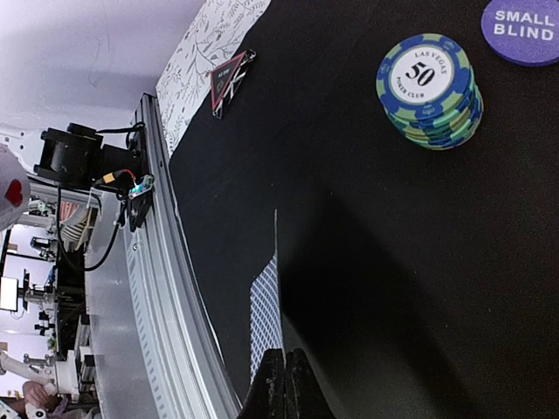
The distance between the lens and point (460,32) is 11.1 centimetres.
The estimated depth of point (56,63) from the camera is 41.3 centimetres.
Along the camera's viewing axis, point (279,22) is 22.7 centimetres out.
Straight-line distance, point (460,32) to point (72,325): 369.9 centimetres.
